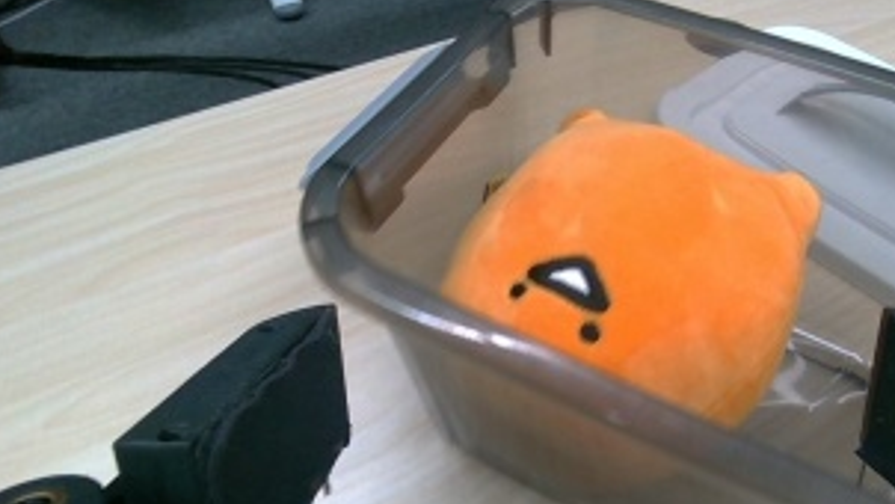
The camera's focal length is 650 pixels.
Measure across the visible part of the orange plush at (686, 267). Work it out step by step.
Actual span ~ 10.9 cm
Edge pixels: (506, 184), (791, 315)
Span in pixels = sqrt((791 - 506)**2 + (315 - 184)**2) = 314 px
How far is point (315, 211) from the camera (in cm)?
17.6
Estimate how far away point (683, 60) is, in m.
0.25
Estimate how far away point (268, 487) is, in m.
0.07
